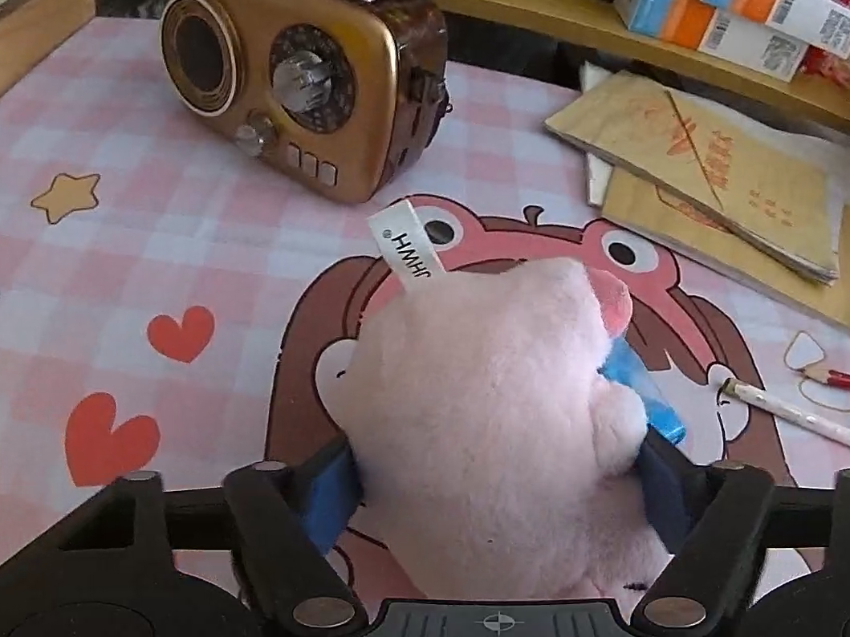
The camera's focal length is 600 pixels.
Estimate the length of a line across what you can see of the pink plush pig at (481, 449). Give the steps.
True size ≈ 6.2 cm
Edges: (360, 468), (646, 425)
Size in the image = sqrt((646 - 360)^2 + (468 - 425)^2) = 289 px
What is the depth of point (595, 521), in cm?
11.7
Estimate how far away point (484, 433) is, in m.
0.115
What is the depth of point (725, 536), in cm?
7.6
